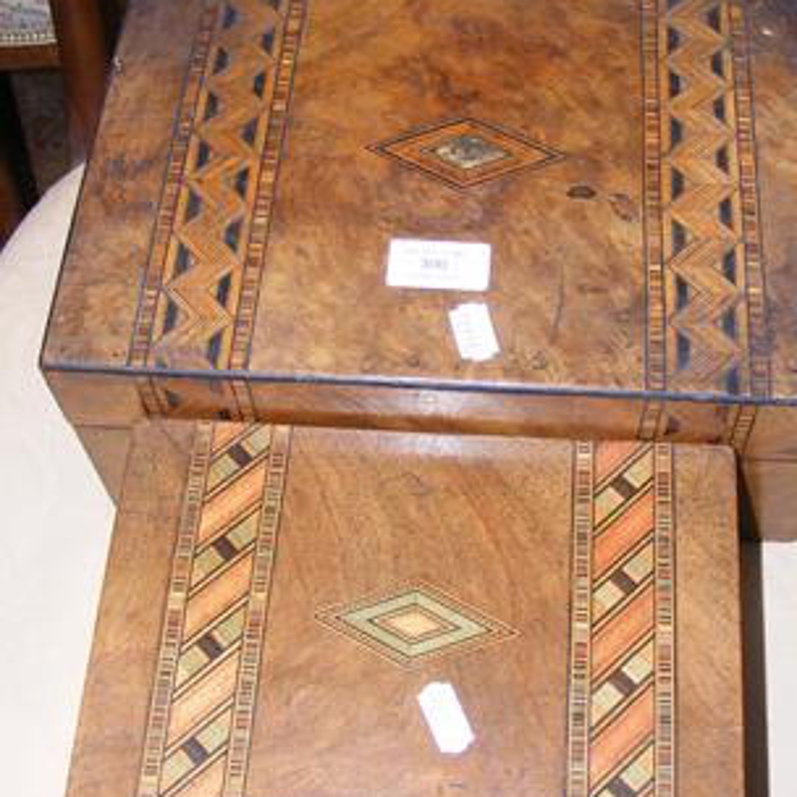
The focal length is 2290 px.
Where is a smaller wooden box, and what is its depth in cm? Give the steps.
Position in the image: (418, 664)
Opposite edges: (93, 654), (738, 675)
Size in pixels = sqrt((738 - 93)^2 + (675 - 654)^2) = 645 px
Physical size ≈ 28.0 cm
Depth = focal length * physical size / size in pixels = 2290 * 28.0 / 645 = 99.4 cm
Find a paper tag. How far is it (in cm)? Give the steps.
Position in the image: (439, 263)
Opposite edges: (389, 263), (488, 266)
Size in pixels = sqrt((488 - 389)^2 + (266 - 263)^2) = 99 px
Physical size ≈ 4.6 cm
Depth = focal length * physical size / size in pixels = 2290 * 4.6 / 99 = 106.4 cm
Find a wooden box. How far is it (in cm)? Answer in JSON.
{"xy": [491, 153], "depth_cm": 108.5}
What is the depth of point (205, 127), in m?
1.096
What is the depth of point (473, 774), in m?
0.970
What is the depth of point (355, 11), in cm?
113.8
